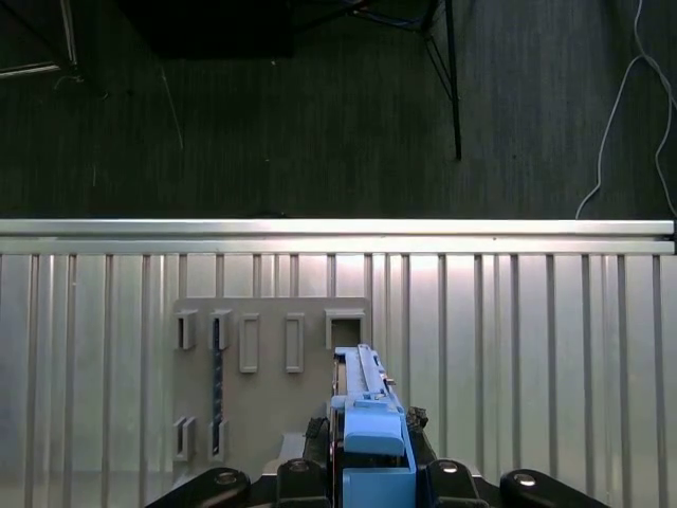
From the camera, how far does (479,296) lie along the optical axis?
1.487 ft

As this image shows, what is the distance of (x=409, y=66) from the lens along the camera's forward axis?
1.297 metres

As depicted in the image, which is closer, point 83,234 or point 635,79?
point 83,234

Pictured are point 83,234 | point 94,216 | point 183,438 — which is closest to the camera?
point 183,438

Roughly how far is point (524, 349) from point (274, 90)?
1.108 metres

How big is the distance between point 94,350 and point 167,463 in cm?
14.2

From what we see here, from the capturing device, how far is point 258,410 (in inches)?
17.05

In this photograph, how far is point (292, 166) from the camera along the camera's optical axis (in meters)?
1.270

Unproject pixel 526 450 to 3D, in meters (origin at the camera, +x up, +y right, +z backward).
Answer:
(-0.206, 0.202, -0.446)

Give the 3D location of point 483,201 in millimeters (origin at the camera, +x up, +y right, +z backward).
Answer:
(175, 446, -1282)

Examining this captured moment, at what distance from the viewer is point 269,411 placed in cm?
43.3

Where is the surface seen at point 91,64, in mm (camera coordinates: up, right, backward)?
(599, -760, -1272)

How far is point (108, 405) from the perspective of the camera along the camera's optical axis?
439 millimetres

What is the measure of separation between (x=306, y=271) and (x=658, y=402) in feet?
1.342

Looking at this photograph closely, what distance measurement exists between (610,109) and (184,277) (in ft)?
4.717

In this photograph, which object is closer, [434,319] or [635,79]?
[434,319]

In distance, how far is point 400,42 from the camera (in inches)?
51.20

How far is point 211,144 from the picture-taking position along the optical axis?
127.0 centimetres

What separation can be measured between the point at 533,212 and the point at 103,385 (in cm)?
123.3

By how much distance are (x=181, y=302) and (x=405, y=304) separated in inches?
9.34

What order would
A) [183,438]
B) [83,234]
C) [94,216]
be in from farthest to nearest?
[94,216]
[83,234]
[183,438]

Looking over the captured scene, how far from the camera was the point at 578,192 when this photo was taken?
4.250ft

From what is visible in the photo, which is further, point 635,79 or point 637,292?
point 635,79
